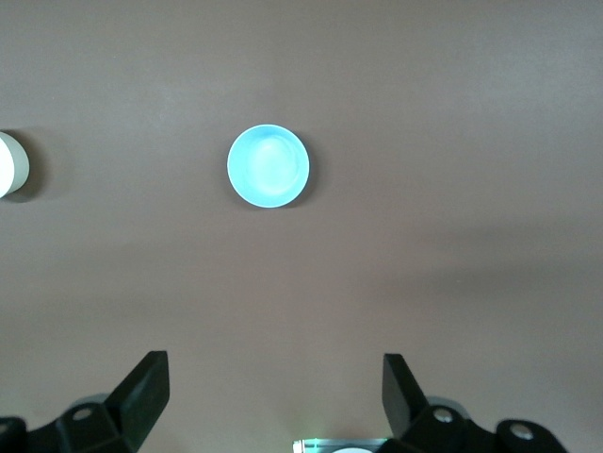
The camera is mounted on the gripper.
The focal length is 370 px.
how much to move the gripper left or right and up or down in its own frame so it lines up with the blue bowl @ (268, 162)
Left by 1.6 inches / up by 4.5 inches.

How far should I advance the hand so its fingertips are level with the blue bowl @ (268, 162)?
16.5 inches.

